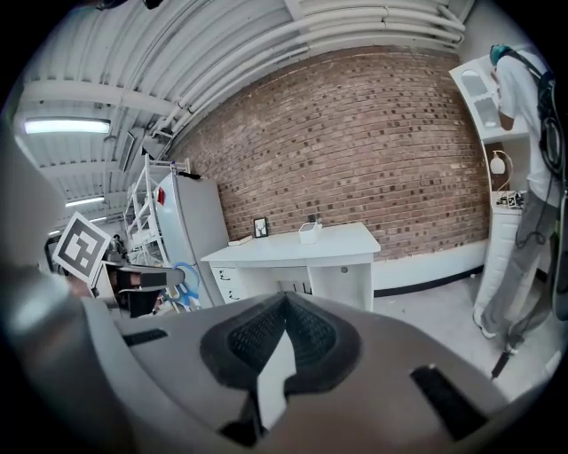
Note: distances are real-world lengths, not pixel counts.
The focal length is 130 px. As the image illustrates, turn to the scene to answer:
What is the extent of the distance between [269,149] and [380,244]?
1.373 metres

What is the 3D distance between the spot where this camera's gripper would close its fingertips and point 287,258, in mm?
574

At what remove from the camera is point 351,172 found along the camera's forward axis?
39.63 inches

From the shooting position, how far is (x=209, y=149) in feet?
5.036

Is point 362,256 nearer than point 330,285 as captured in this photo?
Yes

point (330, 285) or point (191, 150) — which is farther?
point (191, 150)

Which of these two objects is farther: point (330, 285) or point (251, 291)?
point (330, 285)

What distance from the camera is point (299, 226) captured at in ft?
4.170

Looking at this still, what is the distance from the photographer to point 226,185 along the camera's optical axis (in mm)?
1512

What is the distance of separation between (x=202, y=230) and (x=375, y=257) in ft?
5.493

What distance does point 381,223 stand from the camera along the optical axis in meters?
0.994

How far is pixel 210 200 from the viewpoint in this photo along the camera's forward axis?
4.503ft

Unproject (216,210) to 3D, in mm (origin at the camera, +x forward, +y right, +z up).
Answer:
(1439, -786, 187)

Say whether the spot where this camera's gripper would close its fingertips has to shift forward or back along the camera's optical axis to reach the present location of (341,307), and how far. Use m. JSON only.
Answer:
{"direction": "back", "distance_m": 0.030}

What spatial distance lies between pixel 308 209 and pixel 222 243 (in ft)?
3.350

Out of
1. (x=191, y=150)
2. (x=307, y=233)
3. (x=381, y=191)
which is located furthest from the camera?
(x=191, y=150)

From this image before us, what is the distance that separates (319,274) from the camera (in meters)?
0.815

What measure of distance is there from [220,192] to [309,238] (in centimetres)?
134.3

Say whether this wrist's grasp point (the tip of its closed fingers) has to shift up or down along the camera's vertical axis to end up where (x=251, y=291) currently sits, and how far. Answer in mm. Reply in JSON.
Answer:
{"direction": "down", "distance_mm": 468}

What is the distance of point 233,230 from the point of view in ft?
5.241

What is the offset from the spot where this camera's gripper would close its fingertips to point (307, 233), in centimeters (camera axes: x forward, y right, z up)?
(66.5, 13.6, 1.3)

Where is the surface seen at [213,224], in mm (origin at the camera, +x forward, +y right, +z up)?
(1368, -789, 22)

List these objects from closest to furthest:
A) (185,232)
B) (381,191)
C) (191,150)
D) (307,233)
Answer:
(307,233) < (381,191) < (185,232) < (191,150)

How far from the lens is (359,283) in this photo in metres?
1.041

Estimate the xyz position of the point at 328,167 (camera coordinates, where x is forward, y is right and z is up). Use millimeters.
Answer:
(1066, 373, 513)

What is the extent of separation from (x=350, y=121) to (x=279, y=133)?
667 millimetres

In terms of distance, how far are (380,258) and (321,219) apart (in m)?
0.647
